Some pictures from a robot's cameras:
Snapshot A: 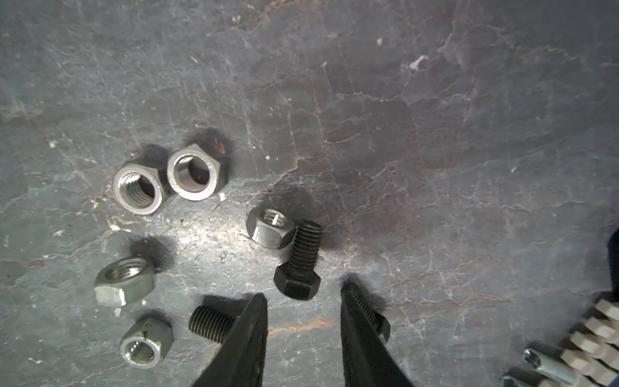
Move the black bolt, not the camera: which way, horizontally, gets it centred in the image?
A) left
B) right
B) right
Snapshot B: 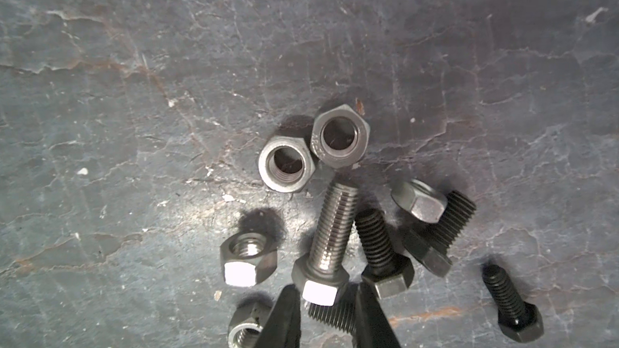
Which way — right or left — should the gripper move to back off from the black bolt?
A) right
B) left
B) left
